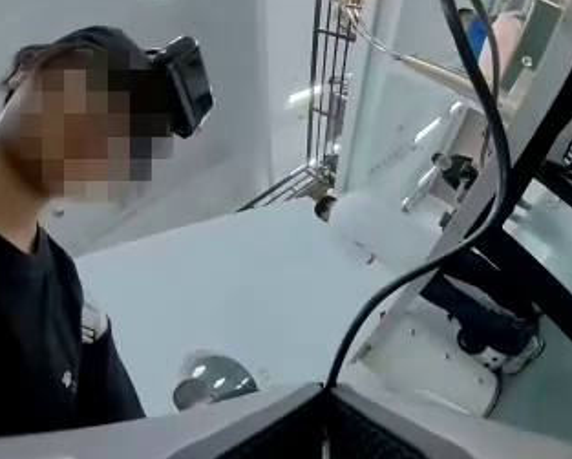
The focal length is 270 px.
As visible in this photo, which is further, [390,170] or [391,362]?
[390,170]

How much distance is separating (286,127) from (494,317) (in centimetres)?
660.1

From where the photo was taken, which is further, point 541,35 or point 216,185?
point 216,185

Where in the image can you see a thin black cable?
(487, 96)

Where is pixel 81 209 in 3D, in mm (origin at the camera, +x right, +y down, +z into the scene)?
(-3983, -439, 4947)

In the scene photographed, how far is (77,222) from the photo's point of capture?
5003 millimetres

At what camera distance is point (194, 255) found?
2.33m

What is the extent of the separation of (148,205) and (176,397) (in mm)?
5650

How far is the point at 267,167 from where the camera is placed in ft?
21.87

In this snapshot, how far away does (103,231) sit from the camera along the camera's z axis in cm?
548.5

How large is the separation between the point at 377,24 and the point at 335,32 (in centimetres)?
82.8

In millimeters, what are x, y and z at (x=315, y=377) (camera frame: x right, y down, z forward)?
(171, 977, 1678)

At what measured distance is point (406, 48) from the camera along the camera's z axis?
2.97 m

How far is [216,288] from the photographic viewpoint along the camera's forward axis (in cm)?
213.3

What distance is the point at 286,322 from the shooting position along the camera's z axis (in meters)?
1.96

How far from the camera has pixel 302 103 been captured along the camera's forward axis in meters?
6.76

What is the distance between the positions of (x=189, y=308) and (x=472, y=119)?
8185mm

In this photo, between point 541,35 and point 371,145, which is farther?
point 371,145
